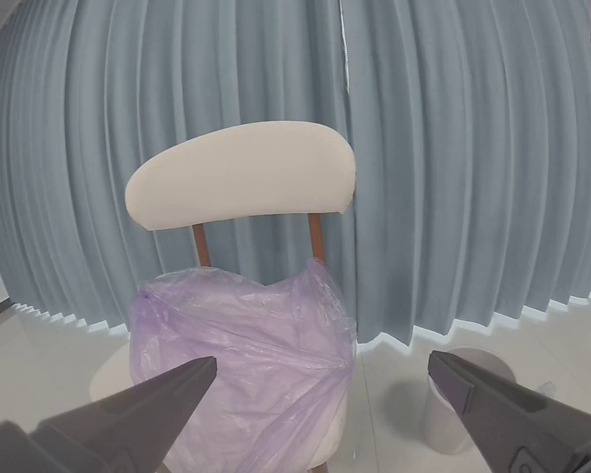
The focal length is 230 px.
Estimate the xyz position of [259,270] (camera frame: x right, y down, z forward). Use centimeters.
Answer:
(-13.4, 12.2, 82.6)

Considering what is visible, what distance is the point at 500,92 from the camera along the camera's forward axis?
0.535 metres

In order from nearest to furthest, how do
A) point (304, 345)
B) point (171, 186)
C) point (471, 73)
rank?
point (304, 345)
point (171, 186)
point (471, 73)

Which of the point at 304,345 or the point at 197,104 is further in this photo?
the point at 197,104

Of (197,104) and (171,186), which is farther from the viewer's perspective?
(197,104)

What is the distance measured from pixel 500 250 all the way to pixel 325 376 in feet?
2.821

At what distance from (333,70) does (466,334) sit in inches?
44.98

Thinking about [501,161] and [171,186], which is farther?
[501,161]

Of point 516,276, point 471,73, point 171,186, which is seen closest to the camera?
point 171,186

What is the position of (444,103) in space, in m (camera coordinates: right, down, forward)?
(0.495, -0.461, 0.615)

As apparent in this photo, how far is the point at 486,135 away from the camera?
0.626 m

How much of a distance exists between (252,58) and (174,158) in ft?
1.605

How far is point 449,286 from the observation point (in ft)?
2.446

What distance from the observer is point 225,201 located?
0.456 metres

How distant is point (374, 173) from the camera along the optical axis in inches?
27.74

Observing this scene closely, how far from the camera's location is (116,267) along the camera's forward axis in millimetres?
939

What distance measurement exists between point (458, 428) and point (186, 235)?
1.015 metres

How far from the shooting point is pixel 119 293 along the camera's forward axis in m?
0.972

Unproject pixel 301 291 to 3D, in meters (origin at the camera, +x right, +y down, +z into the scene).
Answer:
(0.010, 0.098, 0.398)

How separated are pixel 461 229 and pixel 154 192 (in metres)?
0.904

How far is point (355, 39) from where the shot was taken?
57.3 centimetres

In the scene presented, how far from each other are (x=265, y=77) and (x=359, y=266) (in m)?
0.710

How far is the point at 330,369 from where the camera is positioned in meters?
0.268
